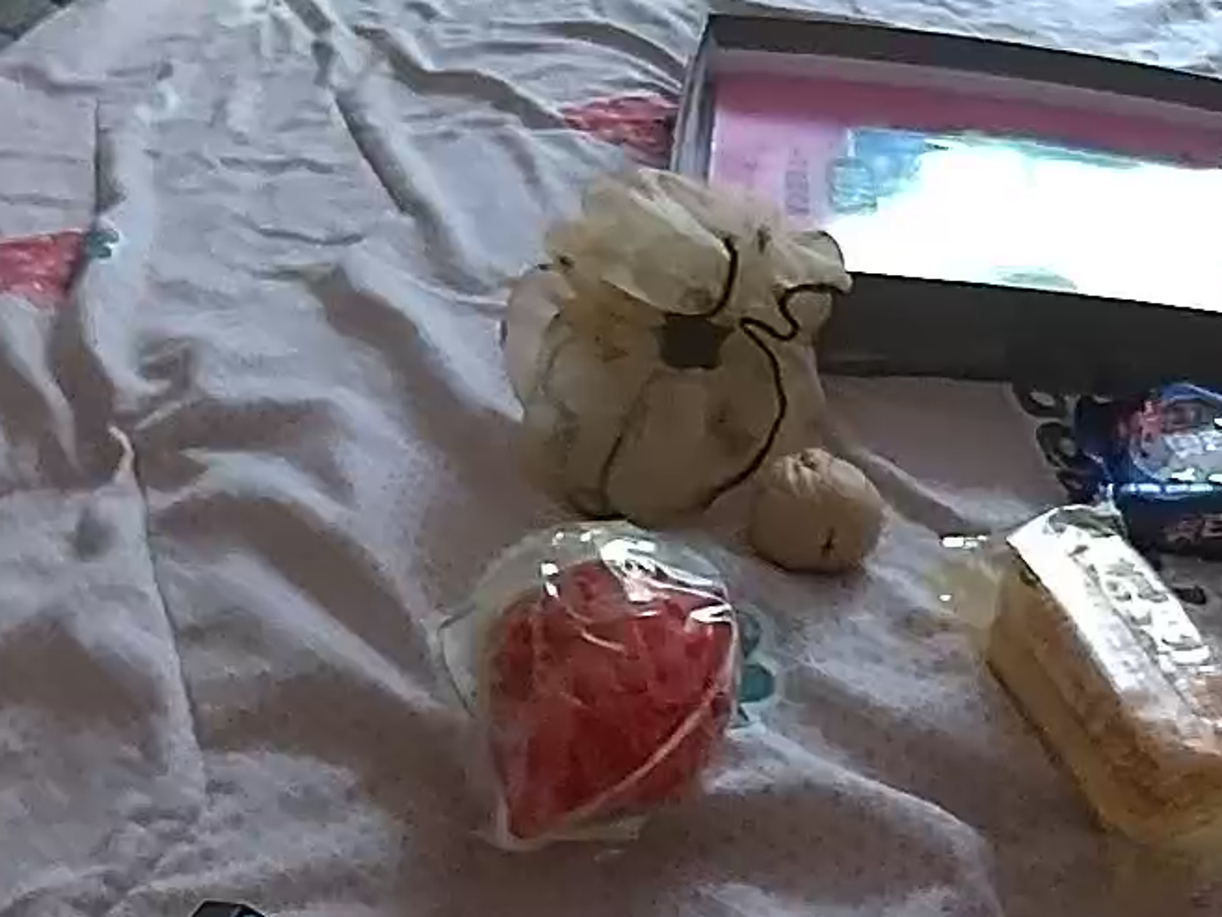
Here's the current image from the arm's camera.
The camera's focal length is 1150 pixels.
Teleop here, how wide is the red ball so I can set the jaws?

Around 0.052 m, I'd say.

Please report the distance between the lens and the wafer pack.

Depth: 0.224 m.

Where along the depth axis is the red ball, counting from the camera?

I'd say 0.196 m.

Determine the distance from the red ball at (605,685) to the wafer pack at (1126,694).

Estimated: 0.104 m.

